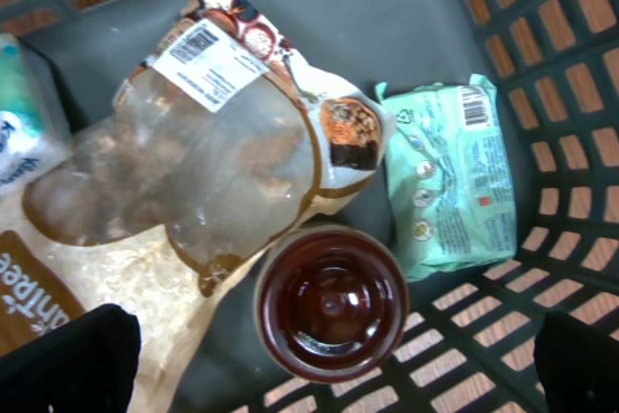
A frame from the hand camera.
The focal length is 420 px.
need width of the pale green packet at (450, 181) Around 7.2cm.
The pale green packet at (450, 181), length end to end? Around 10.8cm.
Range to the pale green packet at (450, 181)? Around 24.4cm.
